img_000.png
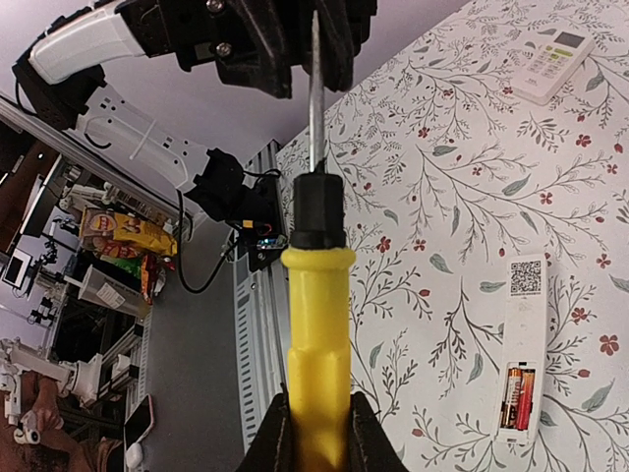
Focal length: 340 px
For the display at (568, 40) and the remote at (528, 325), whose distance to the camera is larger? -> The more distant is the display.
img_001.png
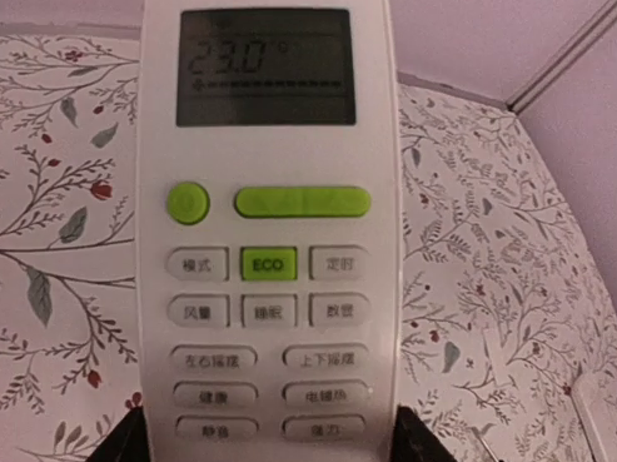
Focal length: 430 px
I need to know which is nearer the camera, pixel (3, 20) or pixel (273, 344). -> I'd say pixel (273, 344).
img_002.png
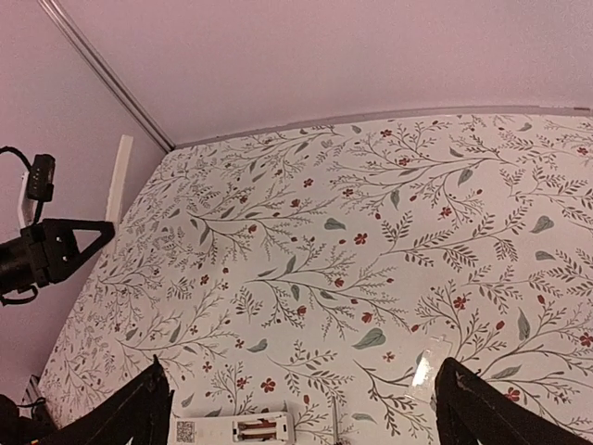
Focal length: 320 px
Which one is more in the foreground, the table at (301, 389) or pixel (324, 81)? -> The table at (301, 389).
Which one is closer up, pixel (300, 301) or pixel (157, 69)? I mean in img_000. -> That would be pixel (300, 301).
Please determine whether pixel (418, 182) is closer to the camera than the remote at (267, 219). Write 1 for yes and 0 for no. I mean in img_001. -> 0
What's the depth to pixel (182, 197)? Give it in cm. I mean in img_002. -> That's 62.2 cm.
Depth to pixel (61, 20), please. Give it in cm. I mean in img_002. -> 51.4 cm from the camera.
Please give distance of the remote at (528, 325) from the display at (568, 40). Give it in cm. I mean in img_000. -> Close to 35.3 cm.
